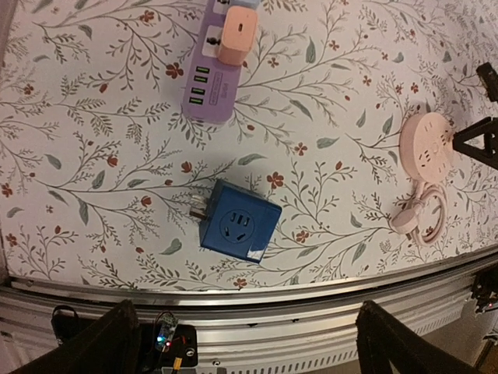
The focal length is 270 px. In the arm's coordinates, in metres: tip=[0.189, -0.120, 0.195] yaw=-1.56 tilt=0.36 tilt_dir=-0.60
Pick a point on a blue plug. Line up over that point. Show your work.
Blue plug: pixel (237, 227)
Spot straight below the gripper: (213, 221)
Gap right in the image ≈ 0.021 m
Gap up in the image ≈ -0.006 m
Image right, in the arm's axes = (cos(yaw), sin(yaw)) = (cos(-1.56), sin(-1.56)) = (0.011, -1.000)
Image up, in the arm's axes = (-sin(yaw), cos(yaw)) = (1.000, 0.011)
Move = gap right × image right + gap up × image up = 0.021 × (0.011, -1.000) + (-0.006) × (1.000, 0.011) = (-0.006, -0.021) m
Target = tip + move = (0.189, -0.120) + (-0.006, -0.021) = (0.183, -0.141) m
Distance to move = √((-0.006)² + (-0.021)²) = 0.022 m
Lined up to begin with (within 0.02 m)? 0.022 ≥ 0.02, so no
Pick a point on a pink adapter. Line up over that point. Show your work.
Pink adapter: pixel (426, 148)
Spot straight below the gripper: (213, 221)
Gap right in the image ≈ 0.284 m
Gap up in the image ≈ 0.071 m
Image right, in the arm's axes = (cos(yaw), sin(yaw)) = (cos(-1.56), sin(-1.56)) = (0.011, -1.000)
Image up, in the arm's axes = (-sin(yaw), cos(yaw)) = (1.000, 0.011)
Move = gap right × image right + gap up × image up = 0.284 × (0.011, -1.000) + 0.071 × (1.000, 0.011) = (0.074, -0.283) m
Target = tip + move = (0.189, -0.120) + (0.074, -0.283) = (0.263, -0.403) m
Distance to move = √(0.074² + (-0.283)²) = 0.293 m
Lined up to begin with (within 0.02 m)? 0.293 ≥ 0.02, so no
